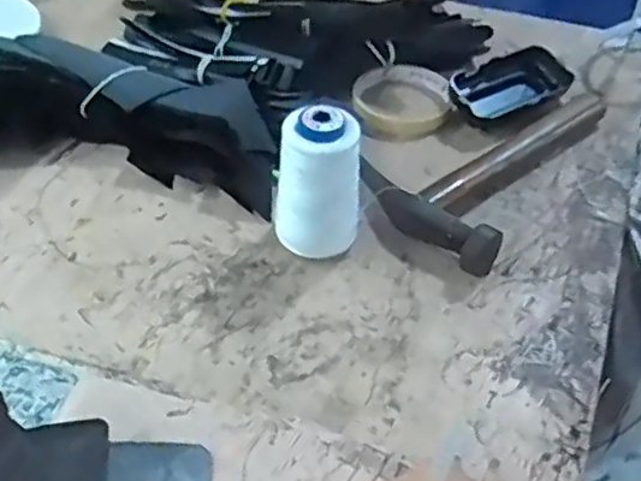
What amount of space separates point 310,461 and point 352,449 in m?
0.023

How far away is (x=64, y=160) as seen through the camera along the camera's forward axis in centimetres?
57.2

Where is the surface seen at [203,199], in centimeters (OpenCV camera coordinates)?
(-8.8, -3.1, 54.3)

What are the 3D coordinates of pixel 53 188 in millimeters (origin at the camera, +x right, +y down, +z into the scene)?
(-207, -41, 553)

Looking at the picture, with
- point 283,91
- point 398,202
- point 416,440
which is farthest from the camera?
point 283,91

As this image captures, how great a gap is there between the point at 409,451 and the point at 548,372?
0.336 feet

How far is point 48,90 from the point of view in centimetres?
56.2

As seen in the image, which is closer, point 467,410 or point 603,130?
point 467,410

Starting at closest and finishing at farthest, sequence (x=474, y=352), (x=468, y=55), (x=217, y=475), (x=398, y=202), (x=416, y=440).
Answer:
(x=217, y=475) → (x=416, y=440) → (x=474, y=352) → (x=398, y=202) → (x=468, y=55)

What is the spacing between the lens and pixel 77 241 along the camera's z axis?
20.26 inches

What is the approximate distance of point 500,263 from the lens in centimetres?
50.6

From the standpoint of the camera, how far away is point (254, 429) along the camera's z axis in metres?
0.394

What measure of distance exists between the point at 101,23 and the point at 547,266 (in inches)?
18.23

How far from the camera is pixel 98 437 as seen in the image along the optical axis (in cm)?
36.5

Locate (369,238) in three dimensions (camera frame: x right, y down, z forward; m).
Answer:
(0.034, -0.002, 0.520)

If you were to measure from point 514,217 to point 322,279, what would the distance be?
0.492 ft

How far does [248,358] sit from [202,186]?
15.4cm

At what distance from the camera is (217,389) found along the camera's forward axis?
1.430 feet

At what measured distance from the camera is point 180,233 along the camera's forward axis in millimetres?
524

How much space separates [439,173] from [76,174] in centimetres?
28.4

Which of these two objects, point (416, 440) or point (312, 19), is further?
point (312, 19)

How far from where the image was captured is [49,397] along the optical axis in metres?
0.406

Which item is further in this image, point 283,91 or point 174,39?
point 174,39
